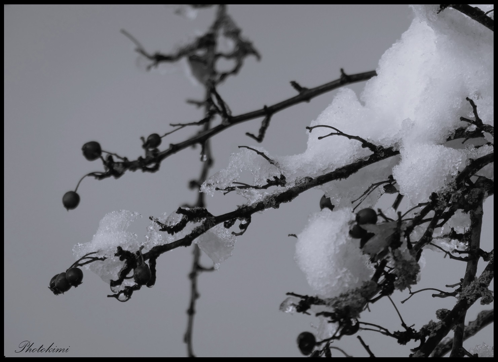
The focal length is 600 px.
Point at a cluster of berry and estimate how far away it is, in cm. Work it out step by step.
Location: (95, 154)
Edges: (62, 197), (156, 133)
Apparent size = sqrt((156 - 62)^2 + (197 - 133)^2) = 114 px
Real size: about 5.3 cm
Distance from the camera = focal length * real size / apparent size = 600 * 5.3 / 114 = 27.9 cm
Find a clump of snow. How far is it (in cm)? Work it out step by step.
Location: (387, 122)
Edges: (295, 258), (490, 5)
Apparent size = sqrt((490 - 295)^2 + (258 - 5)^2) = 319 px
Real size: about 15.8 cm
Distance from the camera = focal length * real size / apparent size = 600 * 15.8 / 319 = 29.7 cm
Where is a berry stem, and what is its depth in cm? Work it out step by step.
Location: (85, 176)
Edges: (74, 189), (99, 171)
Apparent size = sqrt((99 - 74)^2 + (189 - 171)^2) = 31 px
Real size: about 1.4 cm
Distance from the camera = focal length * real size / apparent size = 600 * 1.4 / 31 = 27.1 cm
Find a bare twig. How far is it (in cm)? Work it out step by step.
Location: (458, 310)
Edges: (420, 356), (493, 261)
Apparent size = sqrt((493 - 420)^2 + (356 - 261)^2) = 120 px
Real size: about 5.5 cm
Distance from the camera = focal length * real size / apparent size = 600 * 5.5 / 120 = 27.5 cm
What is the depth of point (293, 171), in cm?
30.0
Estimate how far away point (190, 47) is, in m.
0.331
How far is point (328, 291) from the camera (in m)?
0.250
